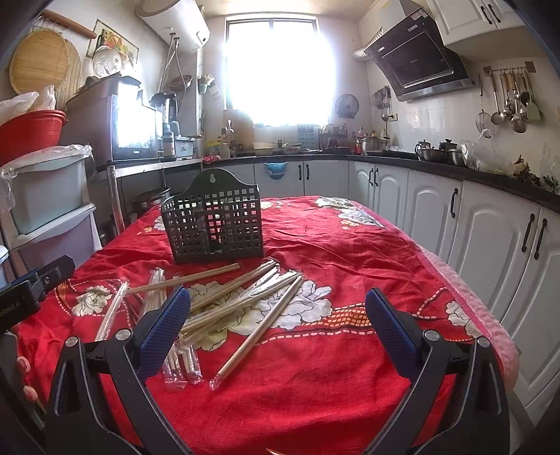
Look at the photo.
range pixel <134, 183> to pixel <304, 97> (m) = 1.9
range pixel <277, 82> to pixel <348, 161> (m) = 1.3
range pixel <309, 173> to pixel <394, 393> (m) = 1.7
